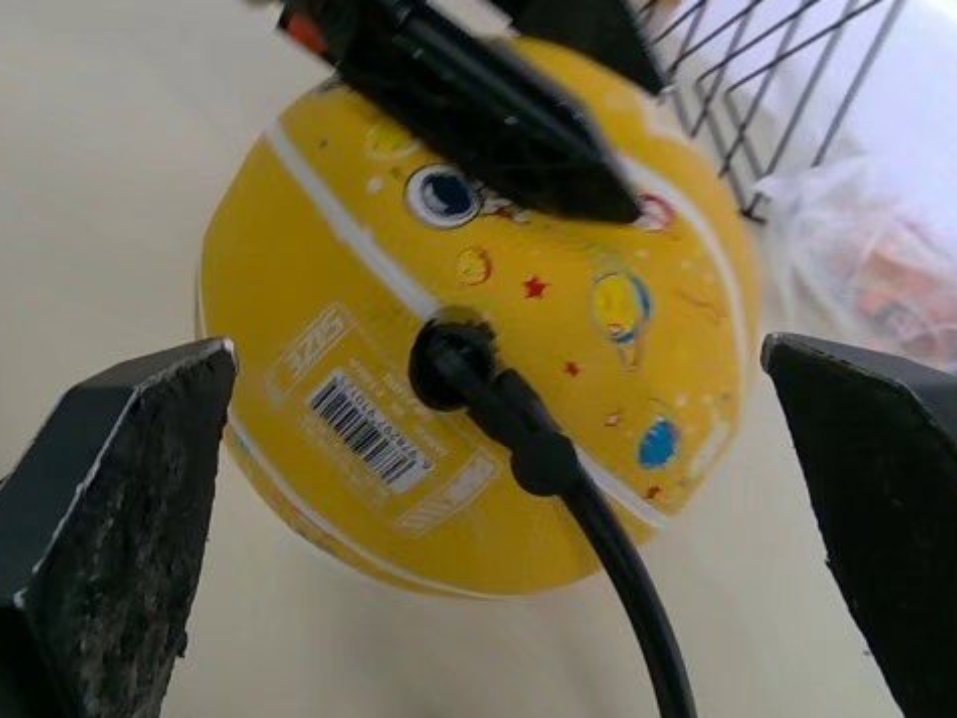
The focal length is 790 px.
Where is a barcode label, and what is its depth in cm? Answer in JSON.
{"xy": [340, 403], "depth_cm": 19.3}
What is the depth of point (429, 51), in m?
0.174
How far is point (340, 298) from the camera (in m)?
0.192
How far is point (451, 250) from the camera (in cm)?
18.7
